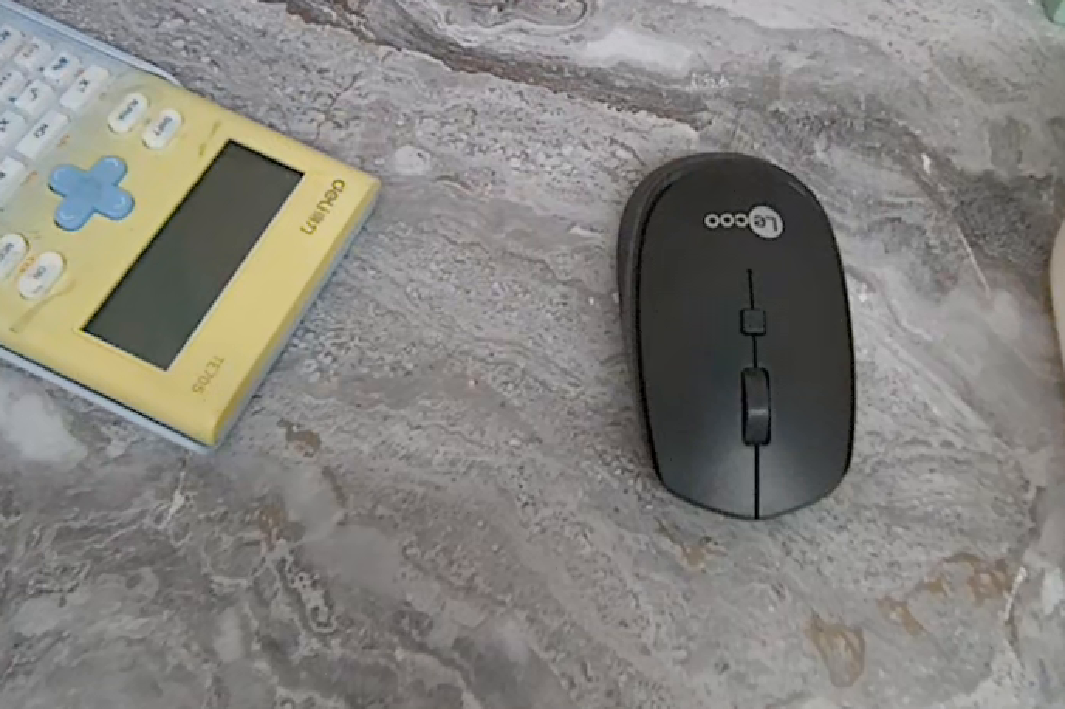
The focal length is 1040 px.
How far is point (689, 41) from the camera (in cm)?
33.5
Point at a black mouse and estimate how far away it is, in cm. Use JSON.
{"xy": [736, 302], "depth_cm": 25.7}
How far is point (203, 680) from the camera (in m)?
0.224
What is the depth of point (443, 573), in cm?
24.2
